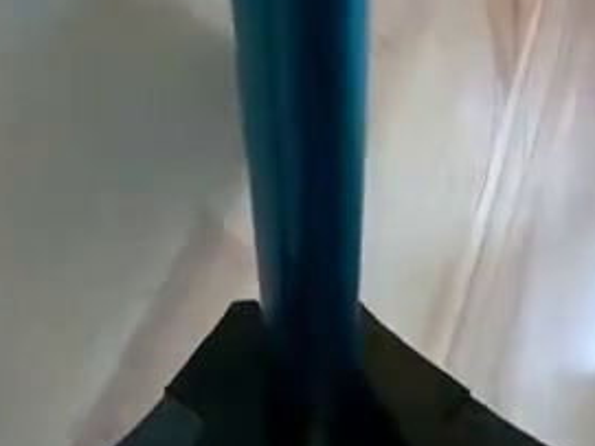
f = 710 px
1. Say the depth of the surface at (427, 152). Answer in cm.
23.6 centimeters.
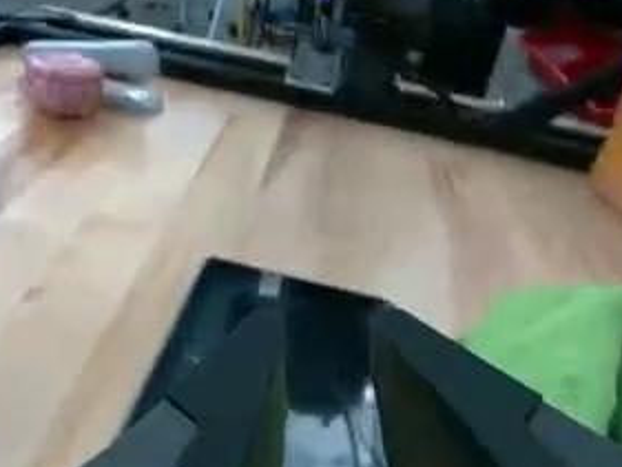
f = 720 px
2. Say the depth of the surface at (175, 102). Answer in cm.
69.9 centimeters.
